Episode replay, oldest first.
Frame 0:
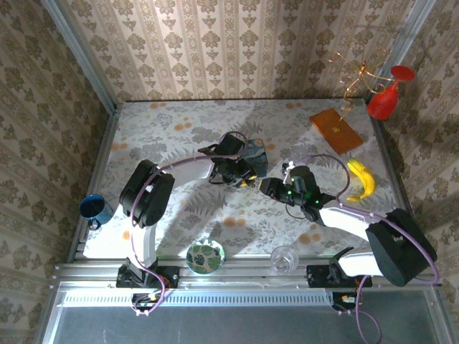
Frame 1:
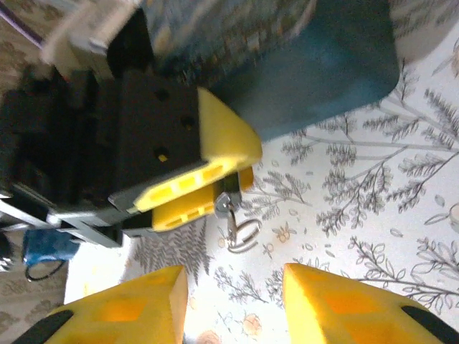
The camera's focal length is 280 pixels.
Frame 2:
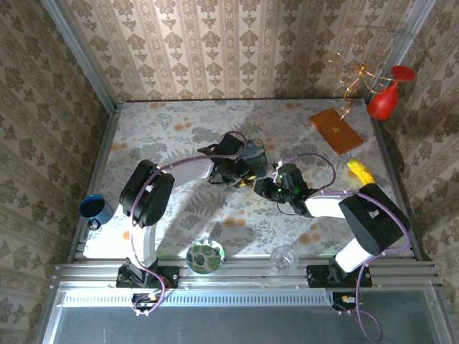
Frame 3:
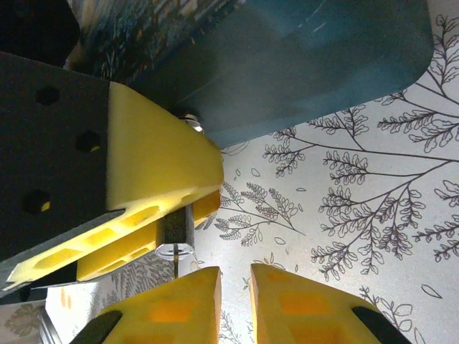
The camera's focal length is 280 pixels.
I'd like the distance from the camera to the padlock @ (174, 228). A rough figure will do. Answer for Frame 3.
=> around 9 centimeters
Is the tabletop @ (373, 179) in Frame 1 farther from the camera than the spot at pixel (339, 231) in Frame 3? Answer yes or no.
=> yes
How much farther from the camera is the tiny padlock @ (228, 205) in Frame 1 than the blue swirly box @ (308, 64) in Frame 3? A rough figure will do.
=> 6 centimeters
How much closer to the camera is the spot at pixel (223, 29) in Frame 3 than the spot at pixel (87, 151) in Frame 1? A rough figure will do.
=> 5 centimeters
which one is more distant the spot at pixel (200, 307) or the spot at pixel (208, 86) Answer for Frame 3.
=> the spot at pixel (208, 86)
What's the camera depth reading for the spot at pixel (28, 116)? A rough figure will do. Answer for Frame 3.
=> around 7 centimeters
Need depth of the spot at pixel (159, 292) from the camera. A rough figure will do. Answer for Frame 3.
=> around 7 centimeters
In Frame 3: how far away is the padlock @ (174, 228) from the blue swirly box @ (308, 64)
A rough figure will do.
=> around 6 centimeters
